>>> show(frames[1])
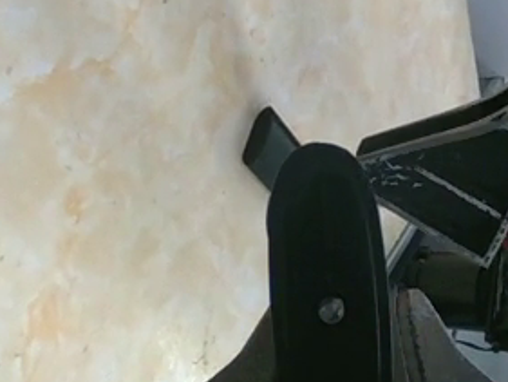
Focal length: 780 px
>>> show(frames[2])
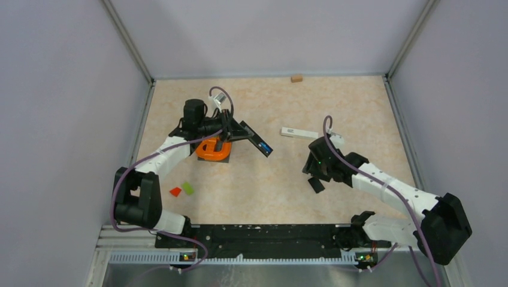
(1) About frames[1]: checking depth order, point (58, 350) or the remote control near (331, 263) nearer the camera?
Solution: The remote control near (331, 263).
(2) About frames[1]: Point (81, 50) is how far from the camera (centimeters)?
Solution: 34.1 centimetres.
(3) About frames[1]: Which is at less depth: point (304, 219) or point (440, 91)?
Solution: Point (304, 219).
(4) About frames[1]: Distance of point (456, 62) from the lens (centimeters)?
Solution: 72.7 centimetres.
